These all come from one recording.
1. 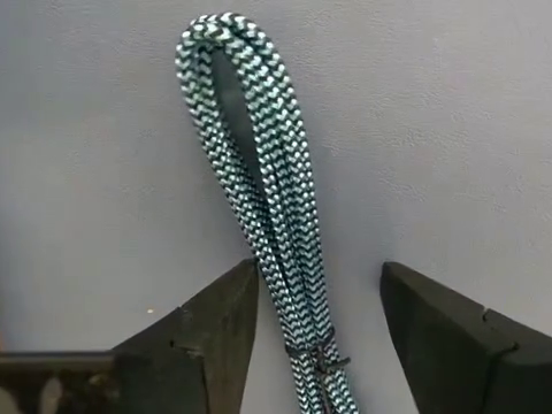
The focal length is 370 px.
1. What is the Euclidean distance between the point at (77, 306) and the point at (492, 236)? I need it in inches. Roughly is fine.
5 in
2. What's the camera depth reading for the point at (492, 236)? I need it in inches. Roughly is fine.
4 in
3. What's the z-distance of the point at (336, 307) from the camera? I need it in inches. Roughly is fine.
5 in
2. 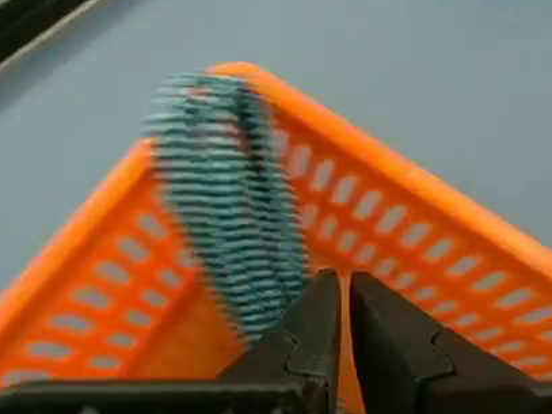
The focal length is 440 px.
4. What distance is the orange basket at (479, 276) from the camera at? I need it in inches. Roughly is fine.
4 in
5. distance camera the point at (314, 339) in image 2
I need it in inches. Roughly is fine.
3 in
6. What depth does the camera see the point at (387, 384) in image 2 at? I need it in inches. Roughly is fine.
3 in
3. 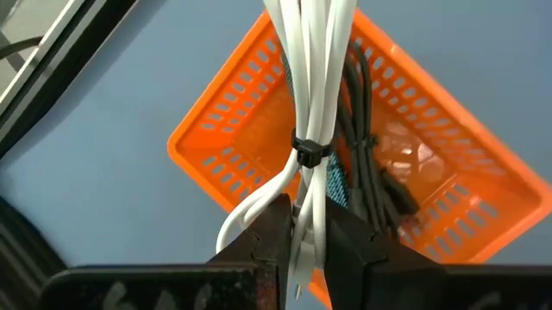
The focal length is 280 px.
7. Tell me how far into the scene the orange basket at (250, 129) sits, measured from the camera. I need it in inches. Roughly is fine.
8 in
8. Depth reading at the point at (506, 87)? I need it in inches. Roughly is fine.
6 in
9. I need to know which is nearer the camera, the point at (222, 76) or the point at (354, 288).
the point at (354, 288)
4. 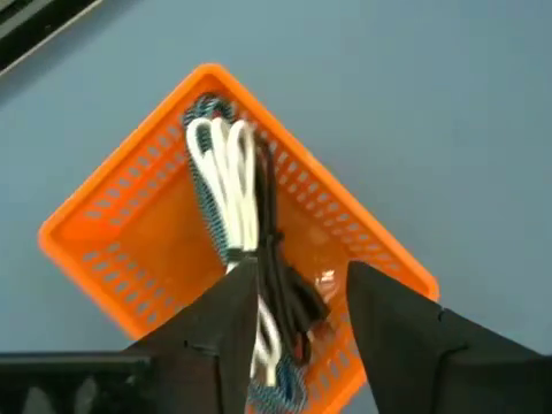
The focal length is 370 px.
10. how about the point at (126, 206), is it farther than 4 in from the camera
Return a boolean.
true
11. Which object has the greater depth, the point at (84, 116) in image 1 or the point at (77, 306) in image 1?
the point at (77, 306) in image 1
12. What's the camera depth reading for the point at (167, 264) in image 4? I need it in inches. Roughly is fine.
8 in
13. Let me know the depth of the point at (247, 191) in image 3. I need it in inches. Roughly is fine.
7 in
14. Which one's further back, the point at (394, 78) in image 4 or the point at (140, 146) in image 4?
the point at (394, 78) in image 4
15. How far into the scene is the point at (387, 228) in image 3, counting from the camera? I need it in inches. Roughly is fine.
6 in
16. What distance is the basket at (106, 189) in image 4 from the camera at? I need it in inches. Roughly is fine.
7 in
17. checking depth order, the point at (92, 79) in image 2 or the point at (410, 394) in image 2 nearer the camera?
the point at (410, 394) in image 2
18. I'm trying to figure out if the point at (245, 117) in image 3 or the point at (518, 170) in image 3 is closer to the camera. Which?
the point at (518, 170) in image 3
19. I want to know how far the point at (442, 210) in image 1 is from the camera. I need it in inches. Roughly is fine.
4 in
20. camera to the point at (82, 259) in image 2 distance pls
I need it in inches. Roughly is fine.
4 in
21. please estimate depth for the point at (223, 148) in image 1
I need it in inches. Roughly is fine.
4 in
